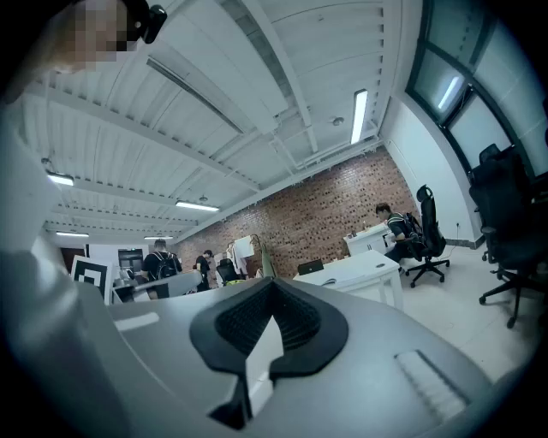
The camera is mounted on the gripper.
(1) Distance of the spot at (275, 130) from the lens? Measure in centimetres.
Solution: Depth: 190.7 cm.
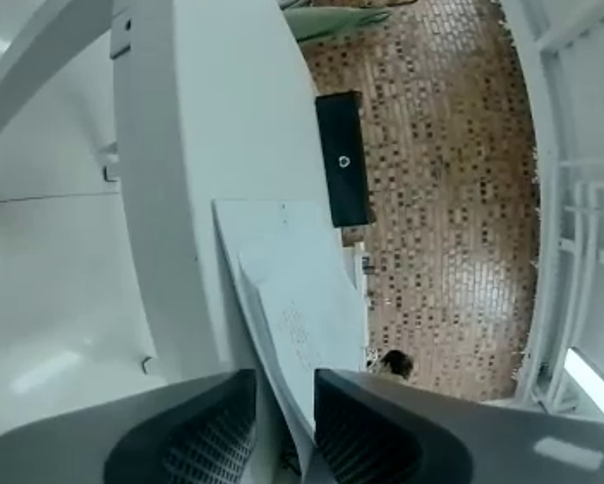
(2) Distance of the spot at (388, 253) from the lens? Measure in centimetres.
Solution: Depth: 214.3 cm.
